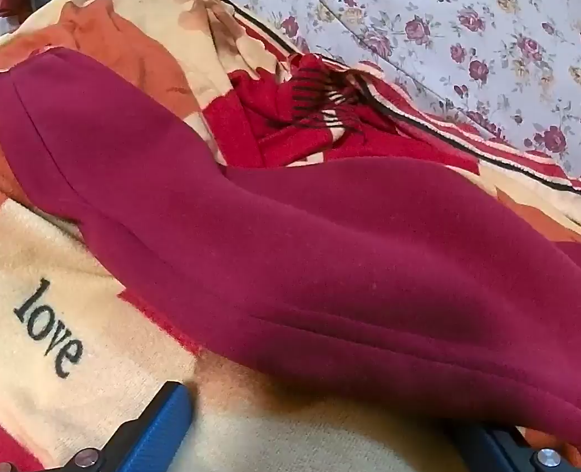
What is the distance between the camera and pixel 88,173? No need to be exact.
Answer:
16 cm
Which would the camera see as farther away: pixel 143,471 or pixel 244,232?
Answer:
pixel 244,232
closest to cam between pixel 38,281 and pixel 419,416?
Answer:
pixel 419,416
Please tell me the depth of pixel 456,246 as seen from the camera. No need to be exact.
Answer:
12 cm
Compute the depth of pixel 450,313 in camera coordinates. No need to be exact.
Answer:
10 cm
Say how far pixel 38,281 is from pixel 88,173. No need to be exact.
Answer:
6 cm
